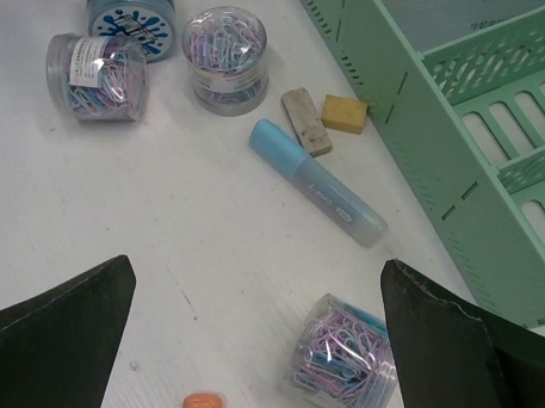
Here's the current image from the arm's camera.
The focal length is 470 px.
Sweeping your eyes across from the right edge, would the blue jar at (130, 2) be seen after or before the midpoint?
after
If the blue jar were pushed to the right in the image, would it end up nearer the photo's centre?
yes
